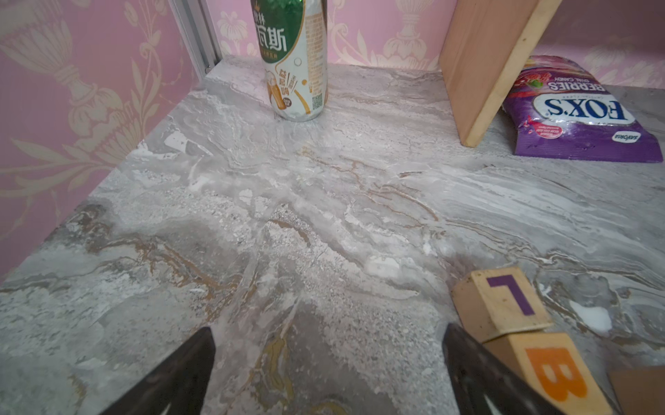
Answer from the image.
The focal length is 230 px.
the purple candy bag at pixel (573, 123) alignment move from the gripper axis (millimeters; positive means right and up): (234, 52)
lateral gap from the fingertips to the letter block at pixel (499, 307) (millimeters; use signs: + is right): 86
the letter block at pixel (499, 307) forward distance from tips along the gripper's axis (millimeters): 20
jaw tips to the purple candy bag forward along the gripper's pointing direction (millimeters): 170
